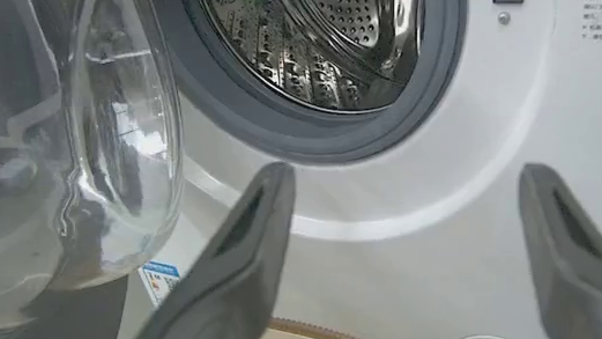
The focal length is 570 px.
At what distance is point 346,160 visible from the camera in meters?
0.55

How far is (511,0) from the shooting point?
0.39m

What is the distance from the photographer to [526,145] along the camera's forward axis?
1.363ft

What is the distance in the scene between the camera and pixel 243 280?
89 millimetres

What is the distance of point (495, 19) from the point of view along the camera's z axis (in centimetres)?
40.0

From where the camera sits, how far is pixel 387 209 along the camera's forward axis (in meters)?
0.55

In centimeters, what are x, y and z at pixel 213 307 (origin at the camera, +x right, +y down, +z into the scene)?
(-1.2, 2.0, 8.6)

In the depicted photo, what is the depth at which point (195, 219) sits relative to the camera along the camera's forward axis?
2.225 ft

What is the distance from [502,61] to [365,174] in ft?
0.58

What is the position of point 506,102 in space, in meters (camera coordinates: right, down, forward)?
(0.160, -0.053, 0.426)

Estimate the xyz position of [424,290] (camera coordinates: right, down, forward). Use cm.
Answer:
(12.2, 11.9, 55.7)

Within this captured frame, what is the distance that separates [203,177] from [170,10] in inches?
7.07

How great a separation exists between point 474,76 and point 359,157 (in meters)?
0.15

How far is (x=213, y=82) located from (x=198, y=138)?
0.210 feet

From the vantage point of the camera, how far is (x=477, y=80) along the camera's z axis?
432mm

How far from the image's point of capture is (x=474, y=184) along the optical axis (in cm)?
47.3
